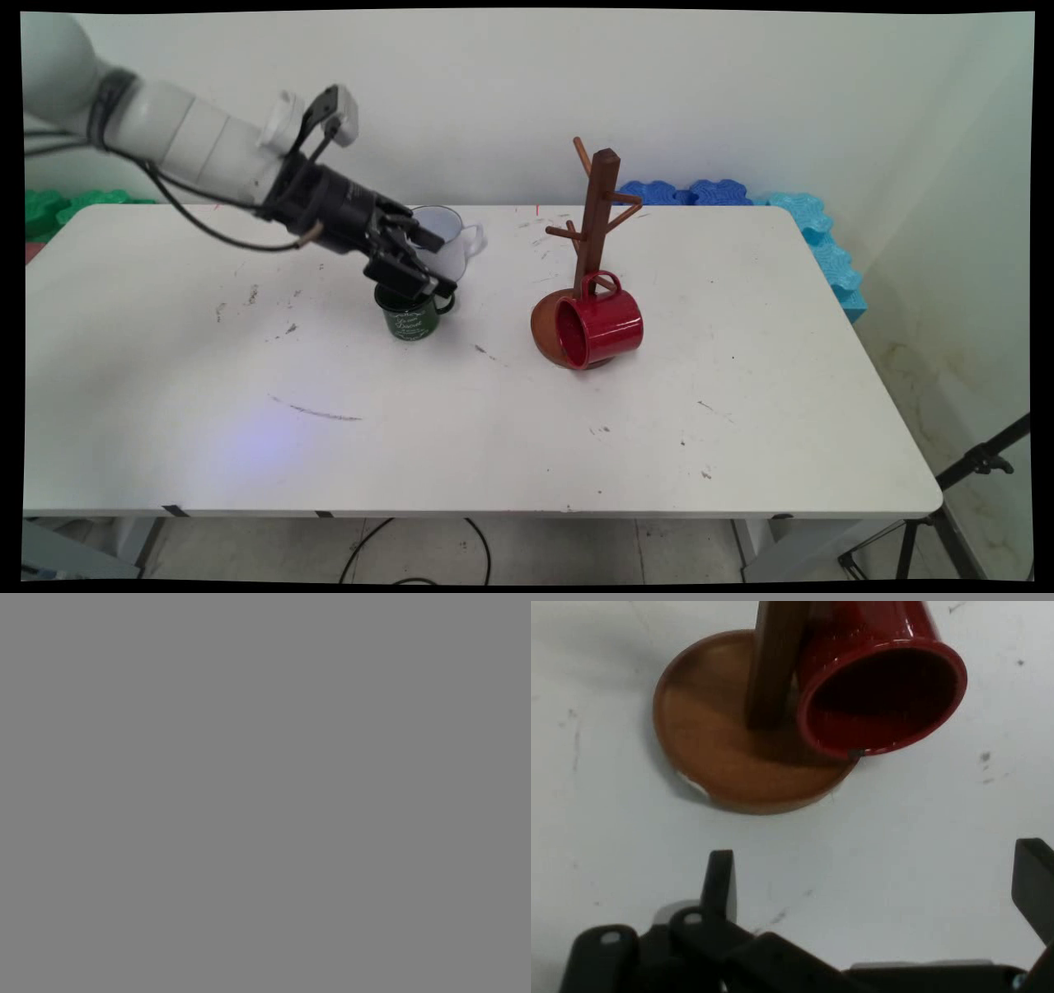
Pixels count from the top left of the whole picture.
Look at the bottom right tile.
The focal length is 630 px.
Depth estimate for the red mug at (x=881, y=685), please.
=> 0.437 m.
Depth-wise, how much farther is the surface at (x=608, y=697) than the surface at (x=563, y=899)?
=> 0.071 m.
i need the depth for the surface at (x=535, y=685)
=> 0.447 m.
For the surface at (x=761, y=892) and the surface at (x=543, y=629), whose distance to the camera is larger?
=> The surface at (x=543, y=629).
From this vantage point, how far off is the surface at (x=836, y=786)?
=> 0.433 m.
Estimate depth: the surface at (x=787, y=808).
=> 0.425 m.
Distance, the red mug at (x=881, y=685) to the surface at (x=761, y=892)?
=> 0.163 m.
